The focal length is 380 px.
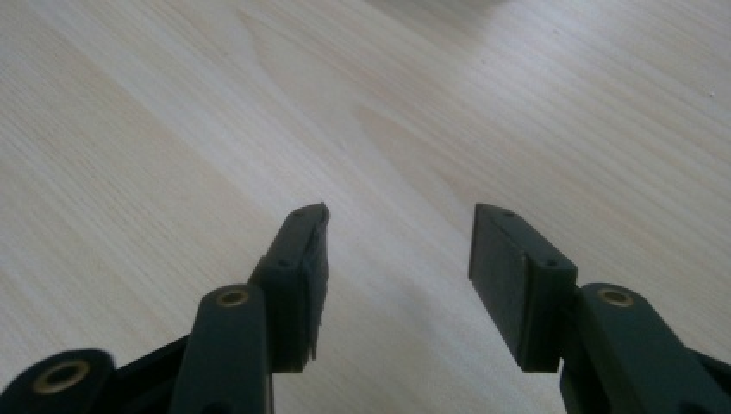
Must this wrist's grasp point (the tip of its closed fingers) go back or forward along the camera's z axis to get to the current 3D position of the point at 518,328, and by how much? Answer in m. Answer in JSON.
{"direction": "back", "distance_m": 0.035}

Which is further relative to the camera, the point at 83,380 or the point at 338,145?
the point at 338,145

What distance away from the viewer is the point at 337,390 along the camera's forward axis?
133mm

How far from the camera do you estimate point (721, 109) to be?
0.618ft

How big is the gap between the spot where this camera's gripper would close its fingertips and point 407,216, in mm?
47

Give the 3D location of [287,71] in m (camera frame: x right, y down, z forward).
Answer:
(-0.038, -0.066, 0.182)

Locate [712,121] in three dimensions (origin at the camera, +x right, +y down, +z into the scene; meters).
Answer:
(0.173, -0.042, 0.185)

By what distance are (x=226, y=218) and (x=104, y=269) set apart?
4.9 cm

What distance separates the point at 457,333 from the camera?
14.2 centimetres

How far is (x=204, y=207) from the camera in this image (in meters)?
0.155

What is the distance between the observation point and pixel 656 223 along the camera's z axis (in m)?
0.163

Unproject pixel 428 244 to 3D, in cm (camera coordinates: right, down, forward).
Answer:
(2.6, 1.5, 15.4)

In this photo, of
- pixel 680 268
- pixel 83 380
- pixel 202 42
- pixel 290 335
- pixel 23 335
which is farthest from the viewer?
pixel 202 42

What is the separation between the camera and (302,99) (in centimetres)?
17.7

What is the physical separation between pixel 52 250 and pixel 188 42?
113 mm

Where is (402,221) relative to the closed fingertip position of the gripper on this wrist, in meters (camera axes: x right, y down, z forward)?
(0.007, 0.000, 0.045)

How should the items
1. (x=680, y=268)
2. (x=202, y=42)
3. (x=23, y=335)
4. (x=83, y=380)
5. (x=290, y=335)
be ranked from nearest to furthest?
1. (x=83, y=380)
2. (x=290, y=335)
3. (x=23, y=335)
4. (x=680, y=268)
5. (x=202, y=42)

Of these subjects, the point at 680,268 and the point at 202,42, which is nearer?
the point at 680,268

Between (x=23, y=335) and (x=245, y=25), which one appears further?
(x=245, y=25)

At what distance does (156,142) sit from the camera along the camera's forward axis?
165mm

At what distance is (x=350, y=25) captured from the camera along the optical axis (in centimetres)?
19.5

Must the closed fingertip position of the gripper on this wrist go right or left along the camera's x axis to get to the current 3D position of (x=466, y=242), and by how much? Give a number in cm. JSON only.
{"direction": "right", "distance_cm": 3.3}

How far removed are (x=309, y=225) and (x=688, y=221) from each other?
0.173 metres

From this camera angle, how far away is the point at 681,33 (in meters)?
0.206

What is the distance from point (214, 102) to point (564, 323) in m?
0.165

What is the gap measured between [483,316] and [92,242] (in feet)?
0.513

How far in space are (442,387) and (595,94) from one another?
0.524 ft
